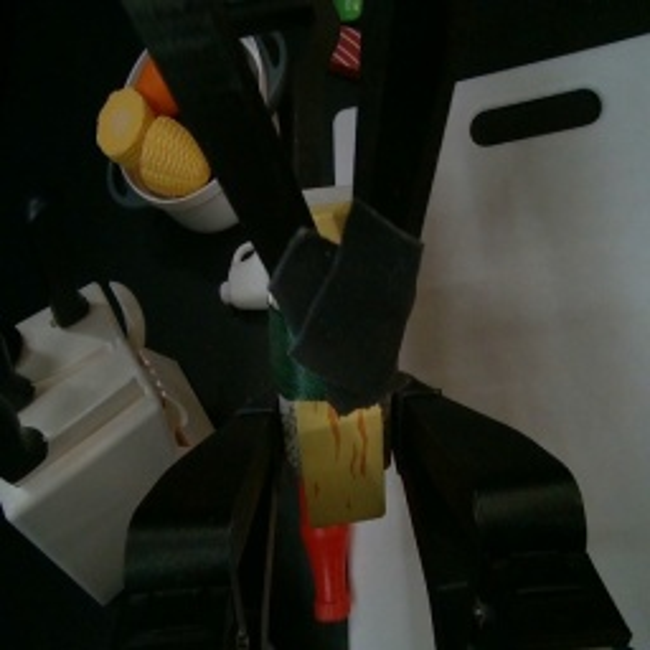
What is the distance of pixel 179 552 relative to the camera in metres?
0.07

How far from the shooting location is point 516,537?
7.2 centimetres

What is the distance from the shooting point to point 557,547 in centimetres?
7.2

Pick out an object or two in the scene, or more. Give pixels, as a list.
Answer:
- sushi (344, 468)
- dark green seaweed band (293, 369)

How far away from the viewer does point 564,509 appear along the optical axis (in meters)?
0.07

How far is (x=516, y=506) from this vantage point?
0.238 feet
